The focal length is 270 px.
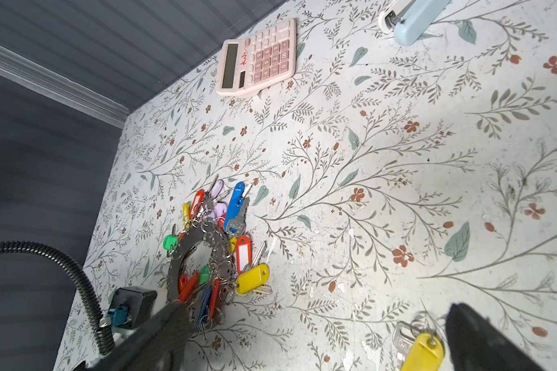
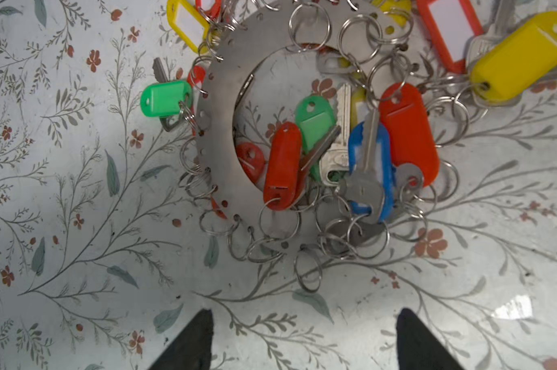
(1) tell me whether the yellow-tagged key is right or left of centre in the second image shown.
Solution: right
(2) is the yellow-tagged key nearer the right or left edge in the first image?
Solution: right
